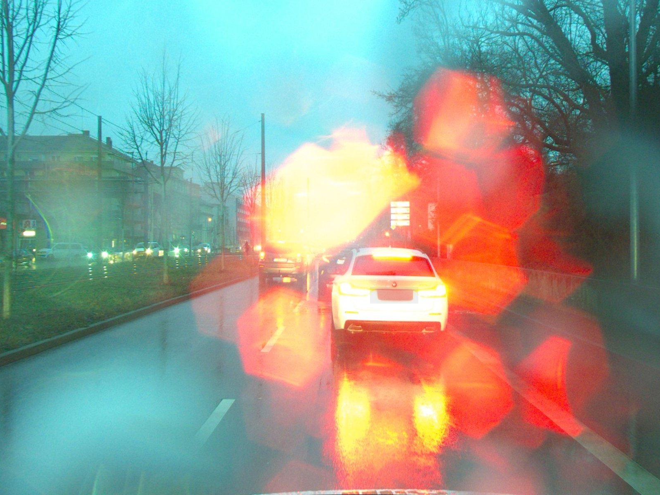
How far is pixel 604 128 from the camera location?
1859 cm

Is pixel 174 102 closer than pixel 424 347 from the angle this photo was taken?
No

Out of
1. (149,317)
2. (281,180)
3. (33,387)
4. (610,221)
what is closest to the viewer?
(33,387)

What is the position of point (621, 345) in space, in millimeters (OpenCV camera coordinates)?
(4322, 1392, 9722)

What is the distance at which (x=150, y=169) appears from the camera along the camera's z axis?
840 inches

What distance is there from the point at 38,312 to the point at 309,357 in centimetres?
694

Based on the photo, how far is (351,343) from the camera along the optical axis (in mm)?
9656

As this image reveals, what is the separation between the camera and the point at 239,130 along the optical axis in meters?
31.6

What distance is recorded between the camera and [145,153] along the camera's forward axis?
2141 cm

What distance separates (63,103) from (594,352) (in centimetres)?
952

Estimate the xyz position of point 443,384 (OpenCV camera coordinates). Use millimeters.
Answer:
(1638, 1891, 9582)

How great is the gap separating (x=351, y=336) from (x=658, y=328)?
15.8 ft

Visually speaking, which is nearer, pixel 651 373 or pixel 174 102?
pixel 651 373

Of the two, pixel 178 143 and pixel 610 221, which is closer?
pixel 610 221

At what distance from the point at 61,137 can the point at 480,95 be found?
595 inches

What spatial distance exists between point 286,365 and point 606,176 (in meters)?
12.4

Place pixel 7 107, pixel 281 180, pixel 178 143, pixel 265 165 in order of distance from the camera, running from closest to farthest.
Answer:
pixel 7 107 → pixel 178 143 → pixel 265 165 → pixel 281 180

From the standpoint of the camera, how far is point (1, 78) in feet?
37.3

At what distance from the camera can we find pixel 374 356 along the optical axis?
31.6 feet

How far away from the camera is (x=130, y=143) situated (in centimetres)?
2116

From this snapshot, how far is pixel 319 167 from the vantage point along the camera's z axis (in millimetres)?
62948

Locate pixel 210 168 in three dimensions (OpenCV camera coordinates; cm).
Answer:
(-560, -351, 3144)

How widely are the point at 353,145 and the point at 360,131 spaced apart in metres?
1.45
